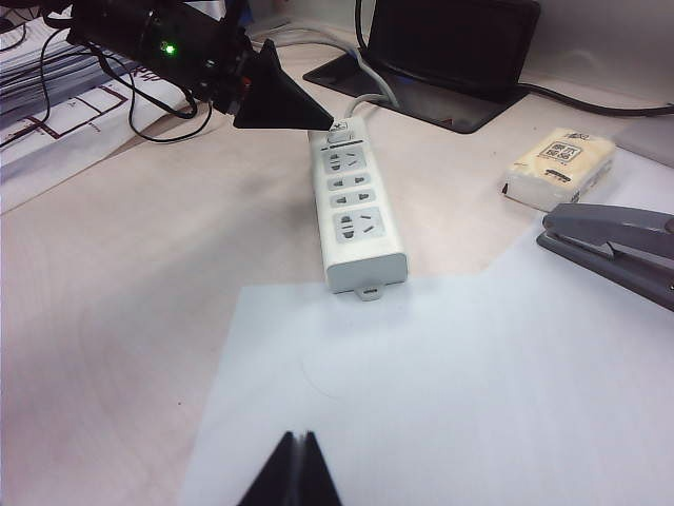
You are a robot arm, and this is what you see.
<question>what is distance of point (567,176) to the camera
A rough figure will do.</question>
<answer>around 36 cm</answer>
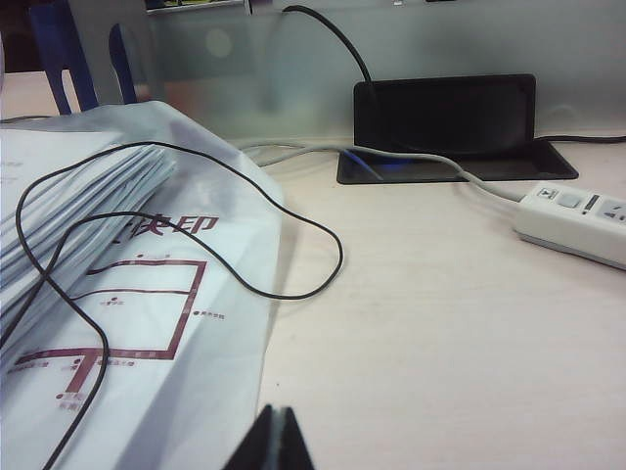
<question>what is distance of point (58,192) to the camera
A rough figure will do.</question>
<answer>around 34 cm</answer>
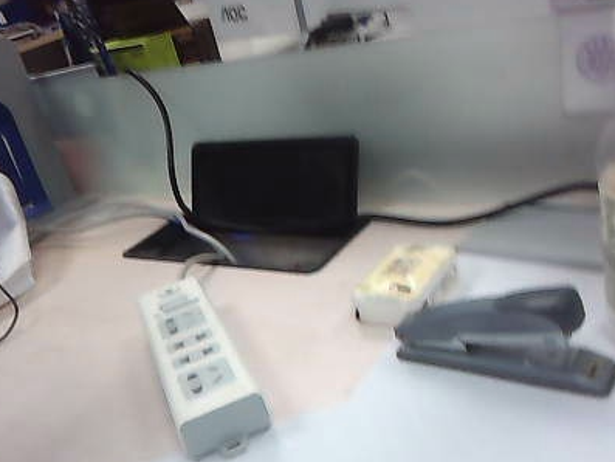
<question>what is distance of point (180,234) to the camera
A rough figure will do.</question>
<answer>around 79 cm</answer>
